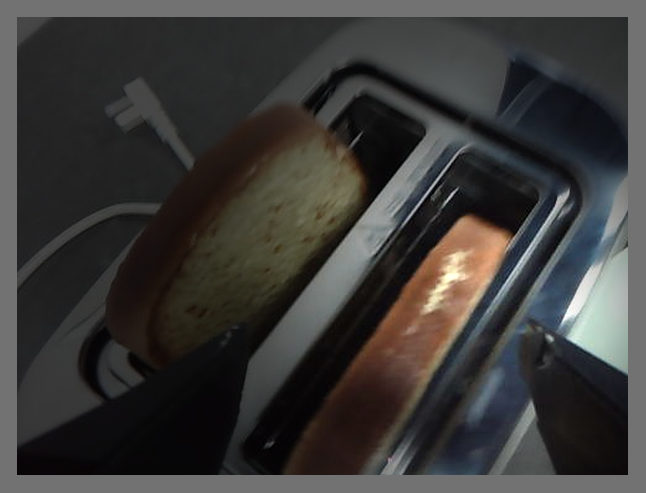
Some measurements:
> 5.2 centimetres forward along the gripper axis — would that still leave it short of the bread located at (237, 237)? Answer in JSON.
{"answer": true}
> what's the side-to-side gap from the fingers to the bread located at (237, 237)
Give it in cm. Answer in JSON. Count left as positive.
{"left_cm": 5.2}
